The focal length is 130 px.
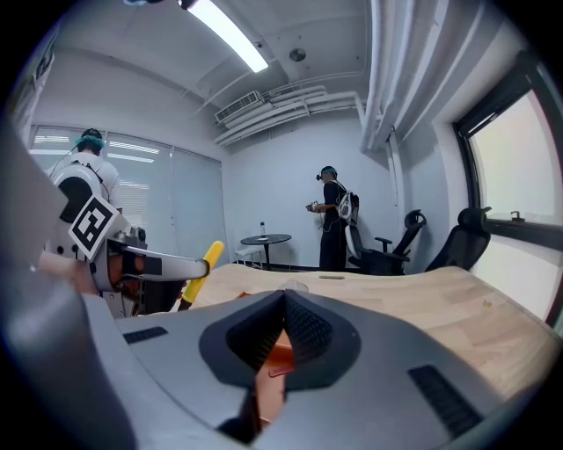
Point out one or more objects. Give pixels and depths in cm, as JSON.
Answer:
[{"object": "screwdriver", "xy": [208, 259], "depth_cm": 16.7}]

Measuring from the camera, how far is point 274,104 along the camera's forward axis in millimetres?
1715

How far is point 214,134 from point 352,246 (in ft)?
10.520

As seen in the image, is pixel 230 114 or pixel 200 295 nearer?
pixel 200 295

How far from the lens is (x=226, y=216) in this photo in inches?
105.54

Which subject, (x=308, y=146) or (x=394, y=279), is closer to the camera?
(x=394, y=279)

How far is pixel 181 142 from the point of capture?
5.690ft

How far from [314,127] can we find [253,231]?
88.23 inches

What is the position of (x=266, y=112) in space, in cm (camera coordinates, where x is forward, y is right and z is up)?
(178.6, -28.7, 183.2)

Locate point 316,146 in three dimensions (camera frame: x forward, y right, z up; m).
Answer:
(2.011, 0.548, 1.320)

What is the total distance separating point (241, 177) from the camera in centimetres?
258.2

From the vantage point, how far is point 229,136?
2246mm

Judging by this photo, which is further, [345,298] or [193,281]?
[345,298]

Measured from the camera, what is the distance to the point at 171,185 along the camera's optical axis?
169.7 centimetres

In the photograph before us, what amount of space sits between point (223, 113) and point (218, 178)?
4.096 feet

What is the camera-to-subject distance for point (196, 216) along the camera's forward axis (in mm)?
2111

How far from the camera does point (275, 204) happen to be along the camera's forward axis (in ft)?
7.696

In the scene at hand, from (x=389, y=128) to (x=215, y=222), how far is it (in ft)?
10.174
